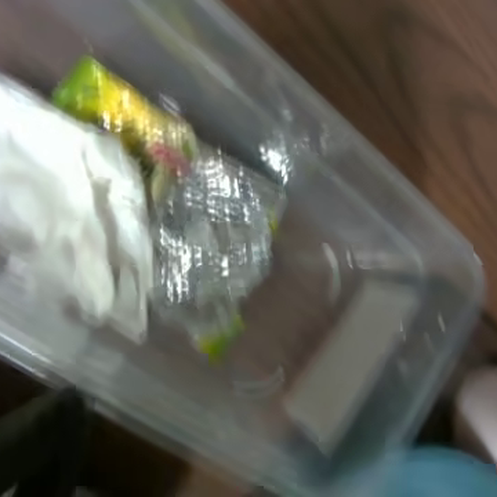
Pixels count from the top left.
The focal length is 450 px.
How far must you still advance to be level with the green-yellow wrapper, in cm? 14.6
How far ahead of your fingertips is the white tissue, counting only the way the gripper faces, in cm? 11.6
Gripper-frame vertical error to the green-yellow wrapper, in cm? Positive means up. +3.8
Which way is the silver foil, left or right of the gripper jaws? left
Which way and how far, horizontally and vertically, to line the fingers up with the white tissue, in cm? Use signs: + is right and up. (-11.6, +0.8)
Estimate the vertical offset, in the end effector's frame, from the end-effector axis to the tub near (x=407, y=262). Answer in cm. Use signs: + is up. -2.9
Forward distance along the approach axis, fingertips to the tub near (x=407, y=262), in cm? 12.2
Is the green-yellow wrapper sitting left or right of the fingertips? left
